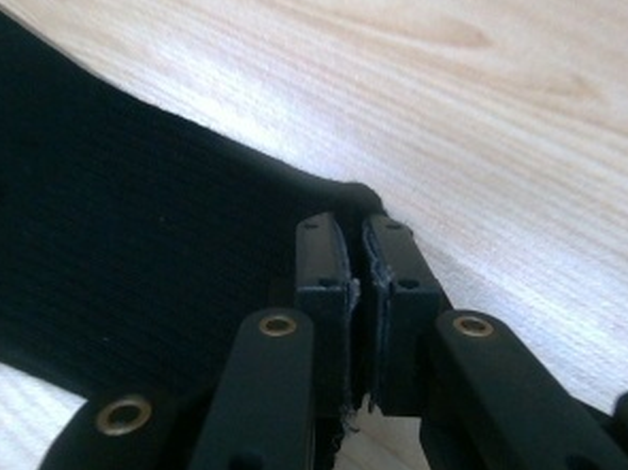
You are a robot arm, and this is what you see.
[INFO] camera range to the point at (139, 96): 0.147 meters
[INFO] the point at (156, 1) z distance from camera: 0.161 meters
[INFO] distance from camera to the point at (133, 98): 0.137 meters
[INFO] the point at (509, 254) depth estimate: 0.131 meters
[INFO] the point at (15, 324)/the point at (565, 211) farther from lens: the point at (565, 211)
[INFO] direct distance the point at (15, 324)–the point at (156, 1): 0.120 meters
